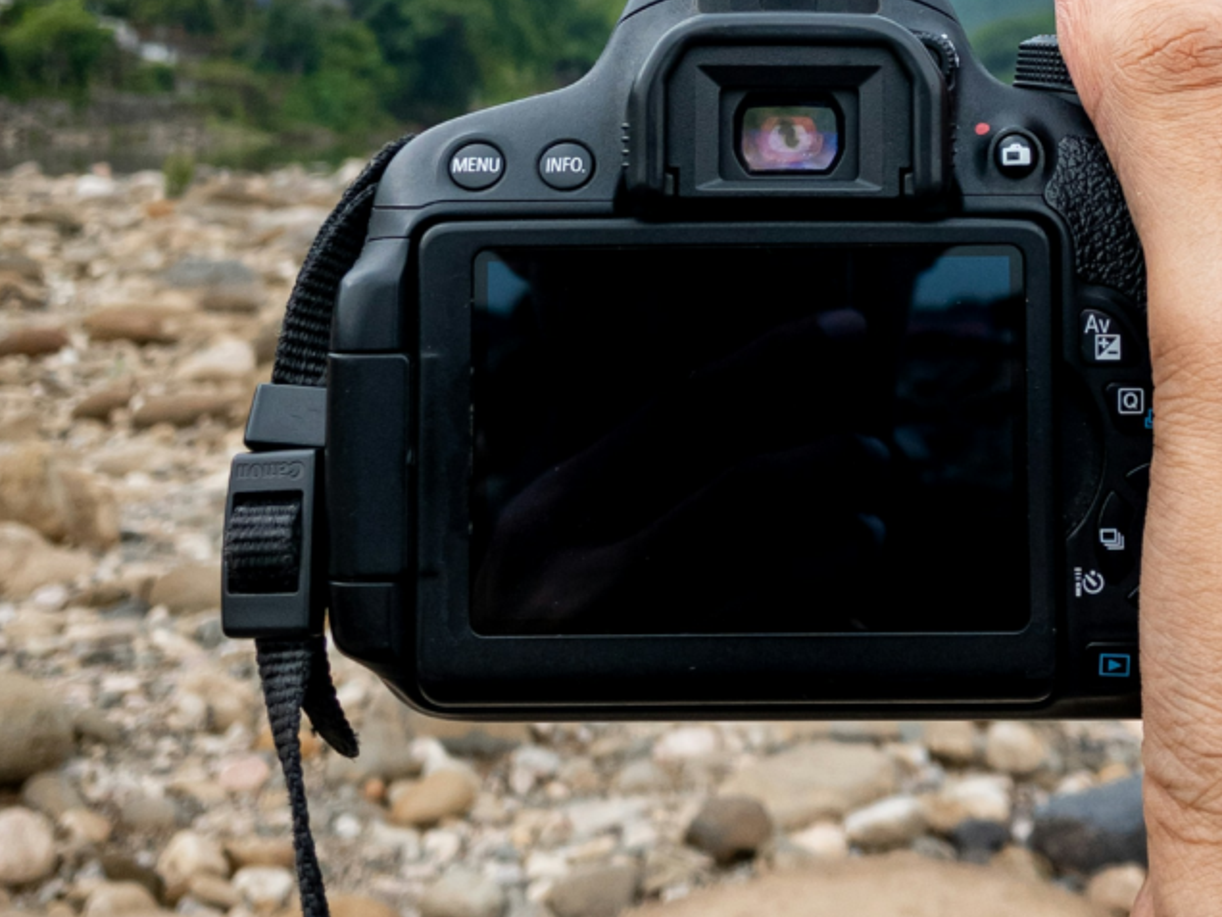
Tell me the distance from the viewpoint to the dslr camera.
About 7 inches from the camera.
Find the depth of the spot at pixel (606, 293).
Close to 7 inches.
What depth would a depth sensor at the camera report for the strap adjustment buckle?
Its depth is about 7 inches.
Straight-line distance, the strap adjustment buckle at (271, 546) to the dslr camera at (738, 373)?
Around 2 inches.
Give the depth of the camera lcd screen relative to the camera.
That's 7 inches.
At what distance from the camera does the spot at pixel (579, 352) appear?
The depth is 7 inches.
How much is the distance from the spot at pixel (579, 352) to the camera lcd screen at (746, 439)?
Straight line: 1 inch.
